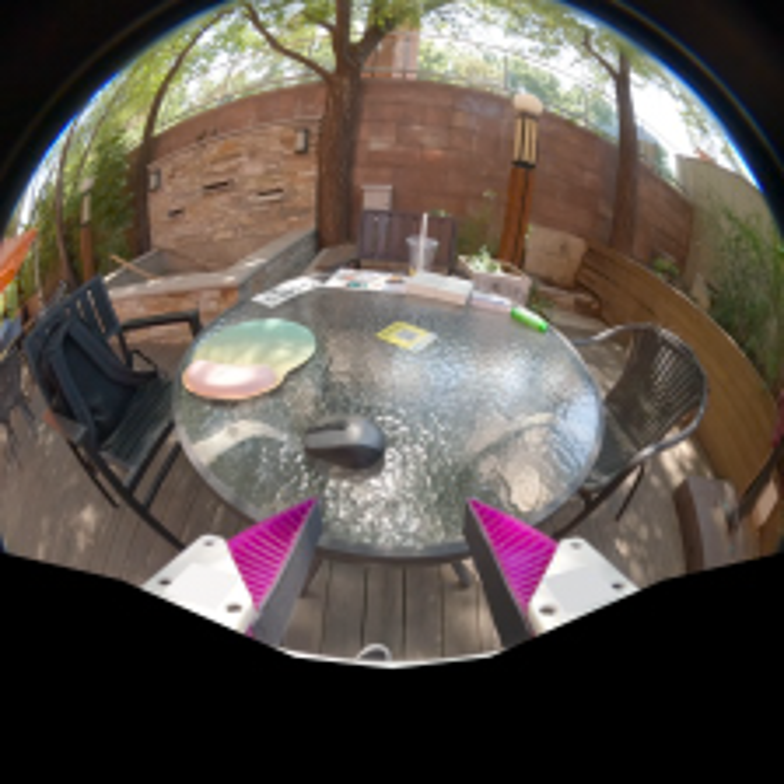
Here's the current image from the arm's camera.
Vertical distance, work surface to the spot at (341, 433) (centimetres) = 3
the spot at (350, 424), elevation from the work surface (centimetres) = 3
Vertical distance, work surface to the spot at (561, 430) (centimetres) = 0
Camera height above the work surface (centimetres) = 27
